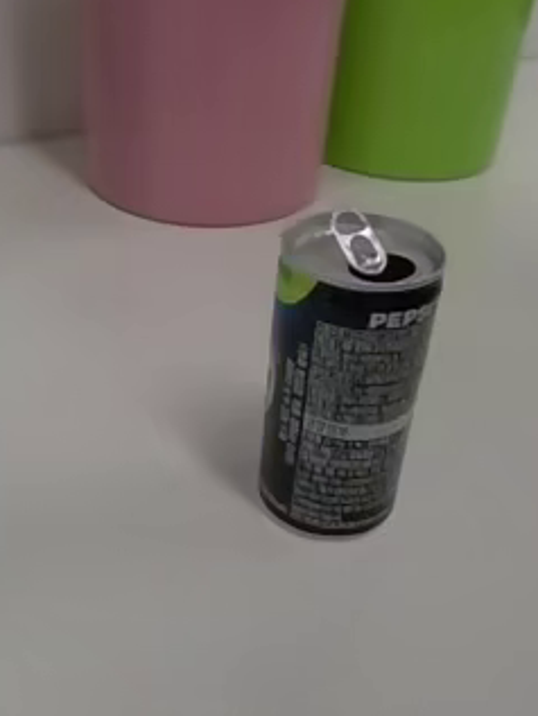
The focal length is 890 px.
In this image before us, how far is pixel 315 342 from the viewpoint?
27.7 centimetres

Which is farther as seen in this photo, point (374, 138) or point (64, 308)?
point (374, 138)

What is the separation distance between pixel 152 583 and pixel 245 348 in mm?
153

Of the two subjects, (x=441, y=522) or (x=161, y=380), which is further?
(x=161, y=380)

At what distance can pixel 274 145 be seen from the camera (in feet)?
1.689

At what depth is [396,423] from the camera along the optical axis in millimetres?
296

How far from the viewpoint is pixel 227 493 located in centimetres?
33.3

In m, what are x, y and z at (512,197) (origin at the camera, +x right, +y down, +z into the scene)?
(0.161, -0.105, 0.600)

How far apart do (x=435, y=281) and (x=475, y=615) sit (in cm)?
11.2

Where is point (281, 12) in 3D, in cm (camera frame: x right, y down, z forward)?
(0.6, -17.8, 47.3)

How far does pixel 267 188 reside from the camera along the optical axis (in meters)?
0.527

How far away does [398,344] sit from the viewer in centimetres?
27.6

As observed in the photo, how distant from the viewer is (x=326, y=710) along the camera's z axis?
25.6cm

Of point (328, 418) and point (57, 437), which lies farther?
point (57, 437)

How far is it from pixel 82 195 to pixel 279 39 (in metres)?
0.158

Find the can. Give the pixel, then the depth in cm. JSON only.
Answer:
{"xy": [353, 376], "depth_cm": 27.9}

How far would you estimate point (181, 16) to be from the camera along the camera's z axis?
46.6 cm

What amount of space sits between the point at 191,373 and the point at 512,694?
0.650 ft
